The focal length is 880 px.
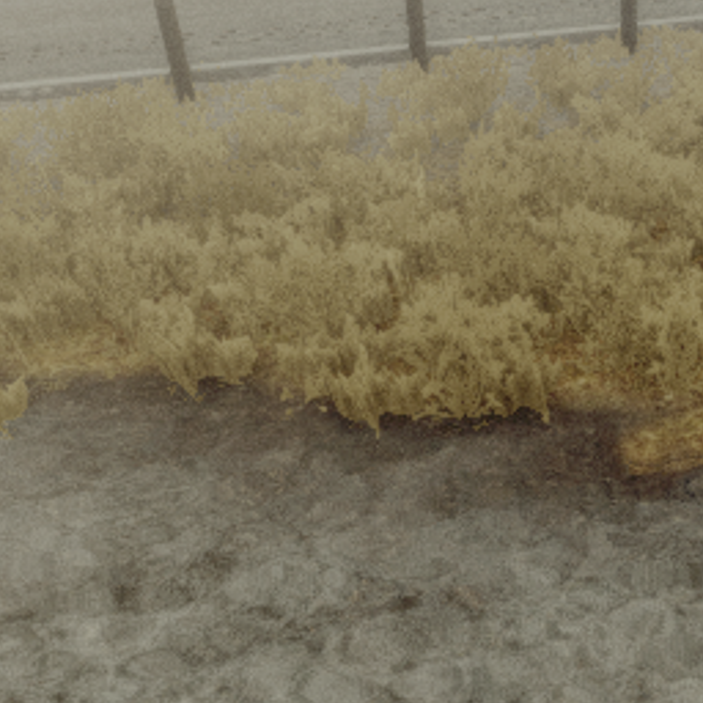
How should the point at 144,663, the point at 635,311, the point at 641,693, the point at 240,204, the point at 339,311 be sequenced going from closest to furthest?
the point at 641,693, the point at 144,663, the point at 635,311, the point at 339,311, the point at 240,204

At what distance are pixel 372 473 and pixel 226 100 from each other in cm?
651

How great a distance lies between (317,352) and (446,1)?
895 cm

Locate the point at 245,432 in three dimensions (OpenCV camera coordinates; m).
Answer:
(-0.52, 0.44, 5.02)

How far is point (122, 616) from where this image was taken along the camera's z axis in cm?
410

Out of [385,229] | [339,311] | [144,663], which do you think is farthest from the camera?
[385,229]

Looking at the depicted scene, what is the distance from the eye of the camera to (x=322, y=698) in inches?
138

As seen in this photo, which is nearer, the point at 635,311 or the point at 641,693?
the point at 641,693

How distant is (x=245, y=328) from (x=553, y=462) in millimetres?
2346

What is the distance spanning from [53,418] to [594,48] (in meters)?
7.86

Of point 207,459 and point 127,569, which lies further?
point 207,459

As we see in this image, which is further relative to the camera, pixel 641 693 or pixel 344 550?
pixel 344 550

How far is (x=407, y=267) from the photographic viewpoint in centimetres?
621

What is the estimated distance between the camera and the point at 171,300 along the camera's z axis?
5.76 metres

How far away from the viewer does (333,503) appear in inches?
174

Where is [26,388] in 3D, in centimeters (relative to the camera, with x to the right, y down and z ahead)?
(-174, 21, 551)

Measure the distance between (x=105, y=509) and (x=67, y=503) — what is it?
21 cm

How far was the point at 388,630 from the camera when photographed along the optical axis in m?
3.71

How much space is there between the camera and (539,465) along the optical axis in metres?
4.35

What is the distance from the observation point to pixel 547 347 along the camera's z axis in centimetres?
525

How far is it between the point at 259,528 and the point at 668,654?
2001 mm

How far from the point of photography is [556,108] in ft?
28.6

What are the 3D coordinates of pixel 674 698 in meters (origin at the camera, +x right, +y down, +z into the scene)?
(1.23, 1.34, 3.16)
